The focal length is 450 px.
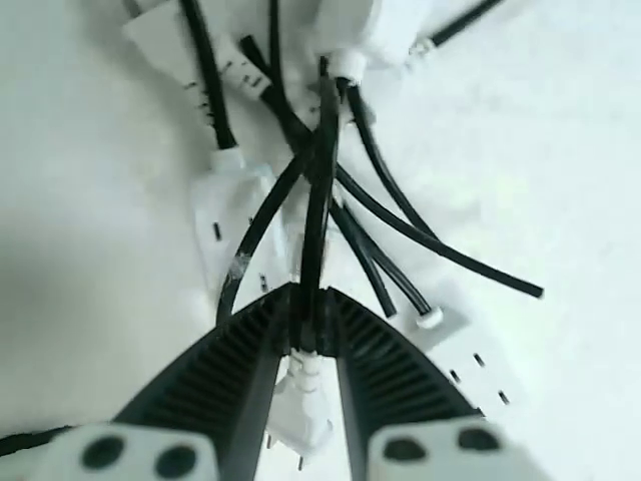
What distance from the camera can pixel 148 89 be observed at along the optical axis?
6.48 inches

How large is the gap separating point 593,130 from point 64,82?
21.7 cm

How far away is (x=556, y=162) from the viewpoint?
0.204m

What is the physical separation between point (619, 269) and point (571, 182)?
5.3cm

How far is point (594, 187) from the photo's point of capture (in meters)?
0.210

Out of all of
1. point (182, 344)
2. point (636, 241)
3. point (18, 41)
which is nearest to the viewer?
point (18, 41)

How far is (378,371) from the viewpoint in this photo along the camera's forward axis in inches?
3.78

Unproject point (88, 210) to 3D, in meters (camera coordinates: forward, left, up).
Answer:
(0.168, 0.083, 0.009)

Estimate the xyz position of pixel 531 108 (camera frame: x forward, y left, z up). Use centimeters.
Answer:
(19.7, -9.3, 5.4)

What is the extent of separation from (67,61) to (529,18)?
0.590 feet

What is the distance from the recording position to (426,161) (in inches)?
7.53

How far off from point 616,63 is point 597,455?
196mm

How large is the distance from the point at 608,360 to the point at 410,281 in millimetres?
118

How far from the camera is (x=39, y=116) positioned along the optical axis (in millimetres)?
159

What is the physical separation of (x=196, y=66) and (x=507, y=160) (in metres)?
0.134

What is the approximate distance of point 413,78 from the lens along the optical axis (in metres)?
0.184

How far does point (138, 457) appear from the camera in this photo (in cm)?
7.0

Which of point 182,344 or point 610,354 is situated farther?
point 610,354

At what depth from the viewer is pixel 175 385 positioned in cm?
9.1

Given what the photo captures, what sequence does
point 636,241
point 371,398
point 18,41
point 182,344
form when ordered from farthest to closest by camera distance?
point 636,241, point 182,344, point 18,41, point 371,398

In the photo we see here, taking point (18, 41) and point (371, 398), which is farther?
point (18, 41)

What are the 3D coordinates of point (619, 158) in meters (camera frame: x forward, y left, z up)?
(0.210, -0.140, 0.035)

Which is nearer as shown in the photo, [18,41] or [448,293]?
[18,41]
